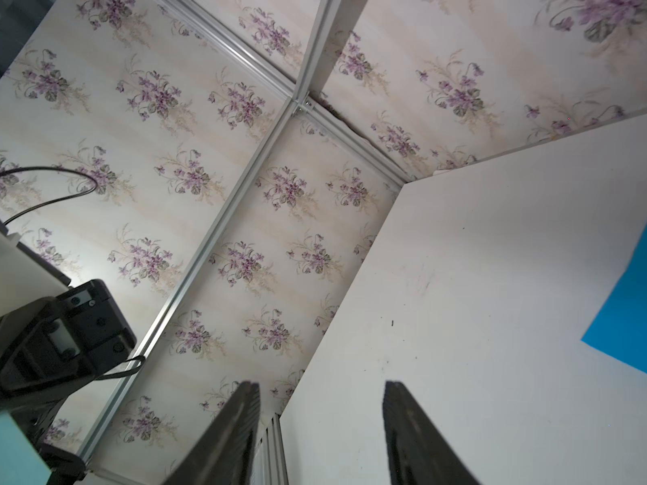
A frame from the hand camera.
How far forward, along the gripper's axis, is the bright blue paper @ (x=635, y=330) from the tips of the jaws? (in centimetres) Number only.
11
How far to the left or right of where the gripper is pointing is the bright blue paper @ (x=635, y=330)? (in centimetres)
right by 26
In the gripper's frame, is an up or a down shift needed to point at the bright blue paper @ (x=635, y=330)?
down
